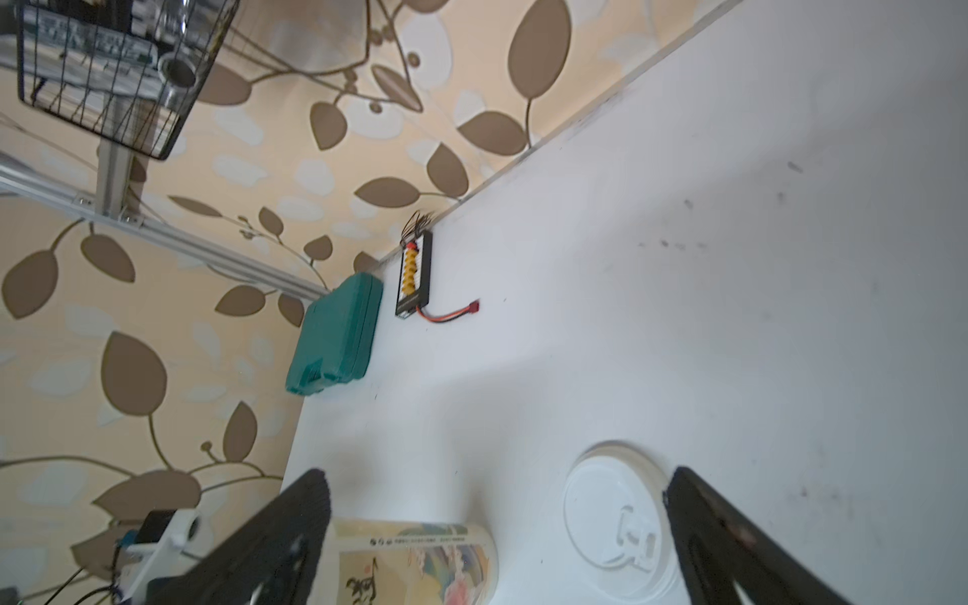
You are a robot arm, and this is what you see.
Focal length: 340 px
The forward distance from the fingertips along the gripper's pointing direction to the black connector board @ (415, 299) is 0.407 meters.
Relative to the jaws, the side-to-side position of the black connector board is 0.118 meters left.
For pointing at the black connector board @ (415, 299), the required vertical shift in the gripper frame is down.
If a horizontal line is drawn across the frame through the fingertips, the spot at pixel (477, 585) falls below it.
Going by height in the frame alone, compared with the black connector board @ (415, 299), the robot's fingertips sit lower.
